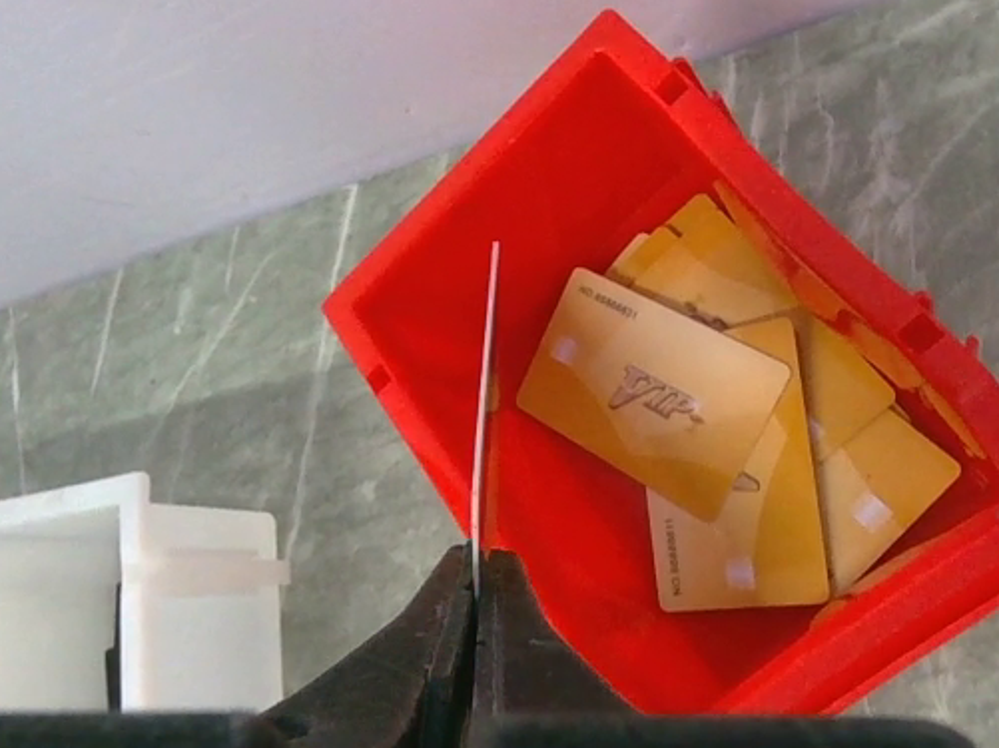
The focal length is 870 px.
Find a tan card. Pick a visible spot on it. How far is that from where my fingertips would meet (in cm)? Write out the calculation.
Where the fingertips would meet: pixel (482, 563), depth: about 14.9 cm
Tan card: pixel (884, 477), depth: about 24.9 cm
Ahead = object depth - fingertip depth = 24.9 - 14.9 = 10.0 cm
Right of the fingertips: about 11.2 cm
Down from the fingertips: about -1.2 cm
Distance = sqrt(ahead^2 + right^2 + down^2) = sqrt(10.0^2 + 11.2^2 + (-1.2)^2) = 15.1 cm
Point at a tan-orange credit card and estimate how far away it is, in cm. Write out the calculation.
Pixel: (651, 387)
Opposite edges: (612, 465), (686, 317)
Span in the image = sqrt((686 - 612)^2 + (465 - 317)^2) = 165 px
Actual span: about 5.4 cm
Distance = focal length * actual span / span in the image = 870 * 5.4 / 165 = 28.5 cm
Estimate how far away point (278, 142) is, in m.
0.343
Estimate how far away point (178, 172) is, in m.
0.359
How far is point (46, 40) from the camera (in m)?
0.274
